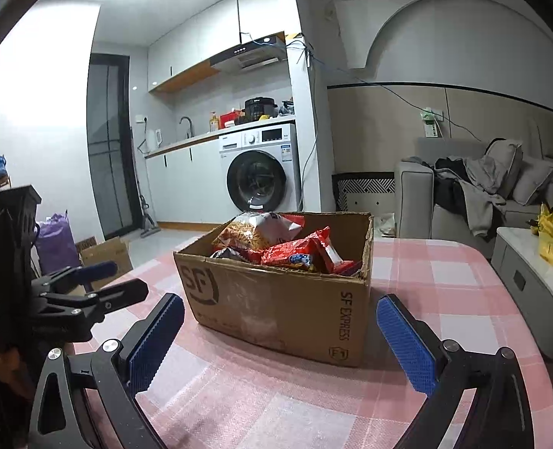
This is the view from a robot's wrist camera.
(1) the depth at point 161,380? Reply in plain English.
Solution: Its depth is about 215 mm.
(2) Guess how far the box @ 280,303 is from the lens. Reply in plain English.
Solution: Around 221 mm.
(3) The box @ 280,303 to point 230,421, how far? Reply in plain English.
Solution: I'd say 137 mm.
